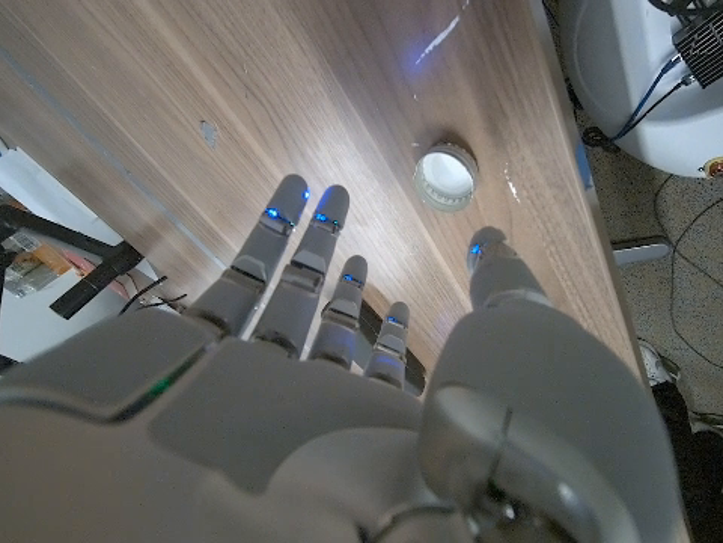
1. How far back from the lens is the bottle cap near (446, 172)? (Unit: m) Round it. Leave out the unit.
0.19
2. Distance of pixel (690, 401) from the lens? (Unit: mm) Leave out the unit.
1315
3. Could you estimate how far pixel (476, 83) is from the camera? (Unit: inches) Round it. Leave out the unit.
7
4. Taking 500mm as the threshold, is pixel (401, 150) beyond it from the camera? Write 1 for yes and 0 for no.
0
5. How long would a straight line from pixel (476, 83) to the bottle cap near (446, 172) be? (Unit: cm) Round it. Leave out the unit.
4
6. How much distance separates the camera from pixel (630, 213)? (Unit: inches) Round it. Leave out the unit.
38
